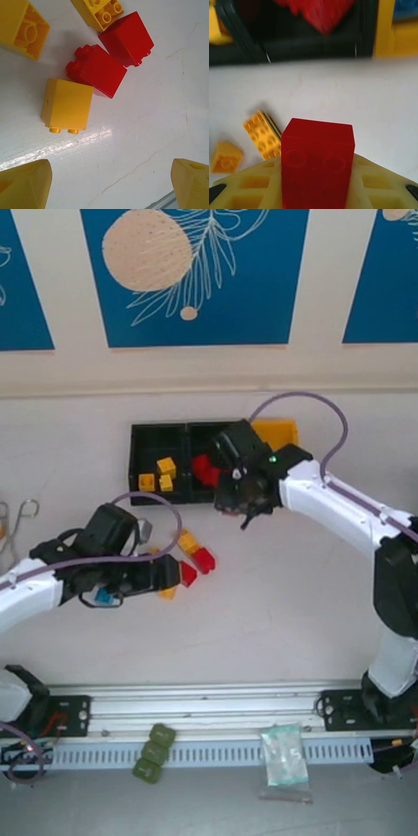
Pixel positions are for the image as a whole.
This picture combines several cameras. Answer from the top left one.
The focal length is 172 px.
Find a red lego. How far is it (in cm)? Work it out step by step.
Position in the image: (97, 71)
Edges: (87, 85), (106, 51)
Apparent span = sqrt((106 - 87)^2 + (85 - 51)^2) = 39 px
True span: about 3.3 cm
Depth = focal length * true span / apparent span = 172 * 3.3 / 39 = 14.6 cm
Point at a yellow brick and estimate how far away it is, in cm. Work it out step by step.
Position in the image: (66, 104)
Edges: (62, 129), (71, 81)
Apparent span = sqrt((71 - 62)^2 + (129 - 81)^2) = 49 px
True span: about 3.8 cm
Depth = focal length * true span / apparent span = 172 * 3.8 / 49 = 13.3 cm
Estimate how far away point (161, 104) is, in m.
0.24
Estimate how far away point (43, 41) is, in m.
0.14
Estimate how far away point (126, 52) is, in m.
0.16
